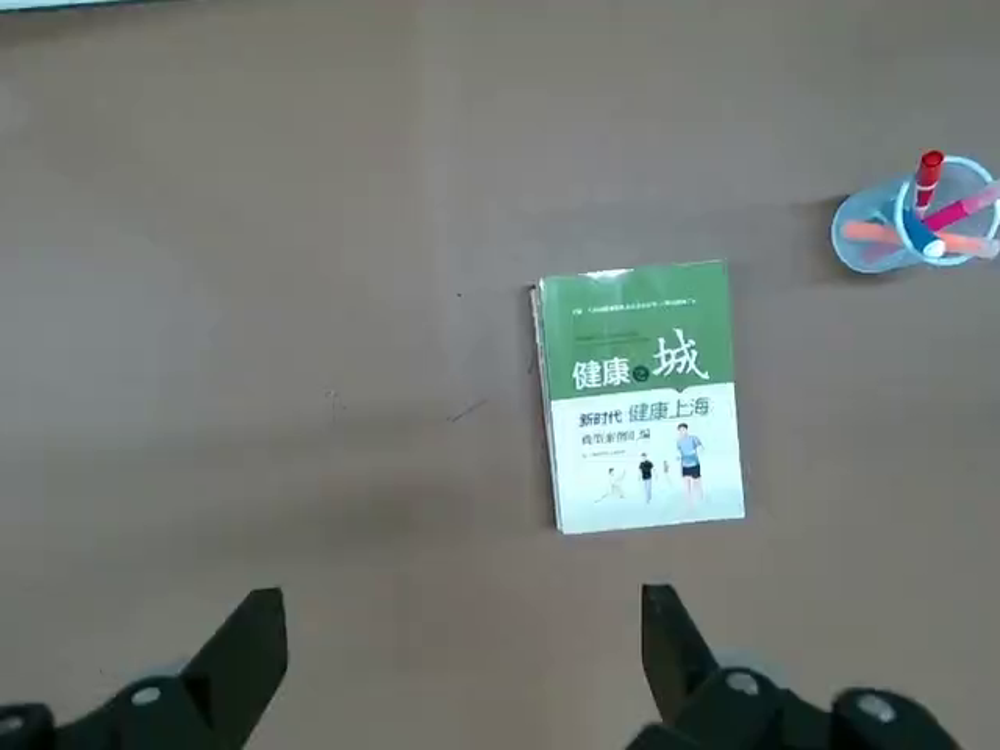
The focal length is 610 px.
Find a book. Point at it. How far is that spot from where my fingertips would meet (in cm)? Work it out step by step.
Where the fingertips would meet: pixel (468, 589), depth ≈ 15.6 cm
Book: pixel (633, 342), depth ≈ 55.3 cm
Forward = object depth - fingertip depth = 55.3 - 15.6 = 39.7 cm
Right of the fingertips ≈ 12.9 cm
Down from the fingertips ≈ -8.6 cm
Straight-line distance = sqrt(forward^2 + right^2 + down^2) = sqrt(39.7^2 + 12.9^2 + (-8.6)^2) = 42.6 cm
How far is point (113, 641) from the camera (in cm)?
59.9
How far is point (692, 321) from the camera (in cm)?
55.3
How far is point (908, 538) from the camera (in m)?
0.615
